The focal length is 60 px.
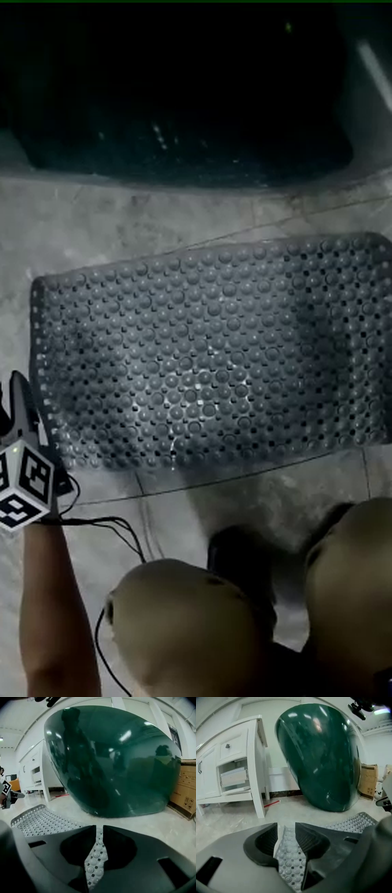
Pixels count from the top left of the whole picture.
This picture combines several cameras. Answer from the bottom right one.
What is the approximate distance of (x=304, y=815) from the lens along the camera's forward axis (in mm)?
402

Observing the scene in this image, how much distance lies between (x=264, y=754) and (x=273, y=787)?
1.450 ft

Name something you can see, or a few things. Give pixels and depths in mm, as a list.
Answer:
- tub [321,754]: 233 mm

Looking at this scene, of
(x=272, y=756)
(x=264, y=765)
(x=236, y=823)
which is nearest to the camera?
(x=236, y=823)

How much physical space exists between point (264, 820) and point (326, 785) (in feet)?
1.484

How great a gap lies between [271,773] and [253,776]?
424 millimetres

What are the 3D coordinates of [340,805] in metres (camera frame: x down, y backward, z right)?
(0.076, -0.368, 0.336)

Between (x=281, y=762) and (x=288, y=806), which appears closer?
(x=288, y=806)

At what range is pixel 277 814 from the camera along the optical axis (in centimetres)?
41.3

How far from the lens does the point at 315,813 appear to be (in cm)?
41.7

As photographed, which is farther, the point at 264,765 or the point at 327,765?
the point at 264,765

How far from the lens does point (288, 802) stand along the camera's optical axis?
2.016 ft

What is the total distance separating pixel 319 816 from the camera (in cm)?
38.2

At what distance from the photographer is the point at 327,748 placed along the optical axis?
0.204 m

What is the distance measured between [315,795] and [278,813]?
30.7cm

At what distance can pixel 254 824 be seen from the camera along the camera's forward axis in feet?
0.947

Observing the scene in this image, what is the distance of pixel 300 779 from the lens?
0.417 metres

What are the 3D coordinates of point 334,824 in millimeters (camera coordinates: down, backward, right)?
(167, -287, 235)
